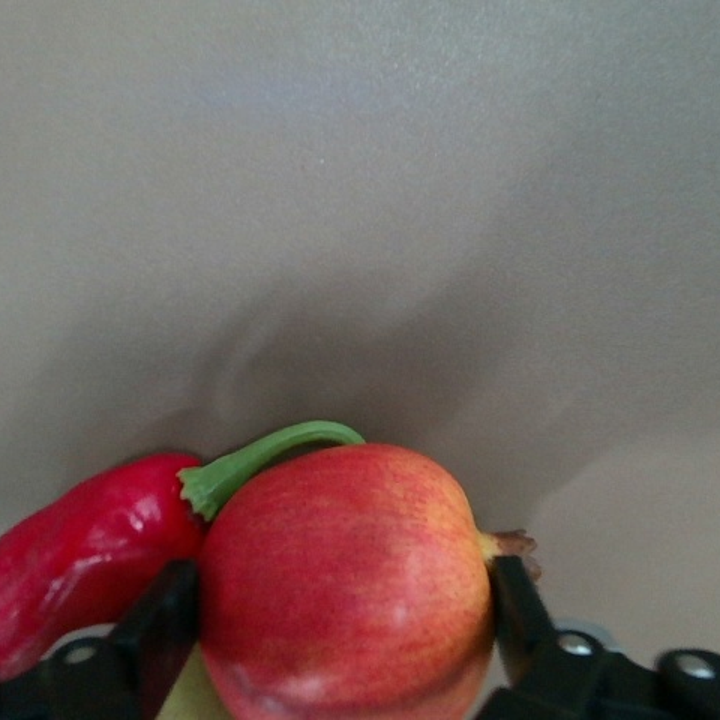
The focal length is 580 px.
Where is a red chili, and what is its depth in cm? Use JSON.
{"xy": [72, 557], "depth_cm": 14.5}
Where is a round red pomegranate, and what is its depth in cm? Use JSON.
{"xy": [350, 585], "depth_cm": 12.5}
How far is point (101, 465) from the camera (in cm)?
18.0
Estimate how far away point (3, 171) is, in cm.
15.3
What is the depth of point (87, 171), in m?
0.15
